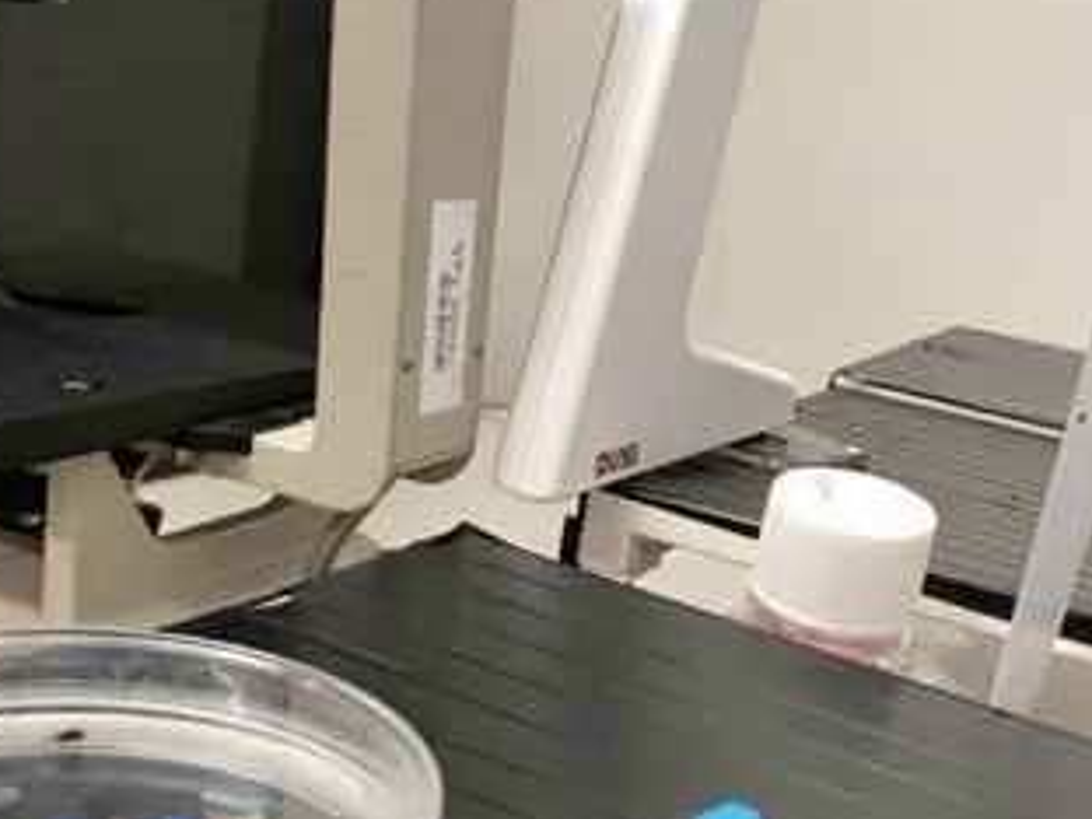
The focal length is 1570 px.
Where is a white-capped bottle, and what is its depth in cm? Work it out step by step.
Position in the image: (845, 551)
Endpoints: (815, 645), (864, 473)
Apparent span = √((864 - 815)² + (645 - 473)²) = 179 px
Physical span ≈ 4.1 cm
Distance from the camera = focal length · physical span / apparent span = 1570 · 4.1 / 179 = 36.0 cm
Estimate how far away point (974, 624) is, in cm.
42.0
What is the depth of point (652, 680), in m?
0.322
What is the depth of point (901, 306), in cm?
118.8
